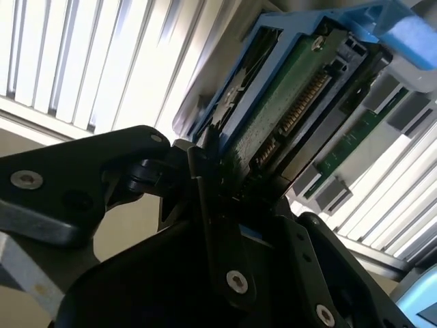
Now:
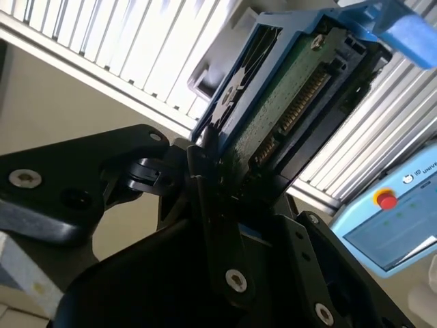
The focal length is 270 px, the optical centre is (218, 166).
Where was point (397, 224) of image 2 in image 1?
out of view
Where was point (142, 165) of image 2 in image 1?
moved
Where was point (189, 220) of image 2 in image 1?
on the gripper
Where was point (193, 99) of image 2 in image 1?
hidden
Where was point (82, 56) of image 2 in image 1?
[13, 99]
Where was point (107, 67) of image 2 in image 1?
[52, 112]
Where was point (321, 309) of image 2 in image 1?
on the gripper
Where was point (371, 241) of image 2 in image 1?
out of view
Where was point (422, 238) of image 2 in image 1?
out of view
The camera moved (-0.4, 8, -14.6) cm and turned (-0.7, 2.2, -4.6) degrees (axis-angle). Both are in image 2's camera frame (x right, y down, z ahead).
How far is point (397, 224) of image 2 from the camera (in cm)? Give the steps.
Same point in image 1: out of view, so can't triangulate
Estimated depth ≈ 51.4 cm
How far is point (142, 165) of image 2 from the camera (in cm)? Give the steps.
Same point in image 1: it moved, so can't triangulate
Estimated depth ≈ 9.8 cm
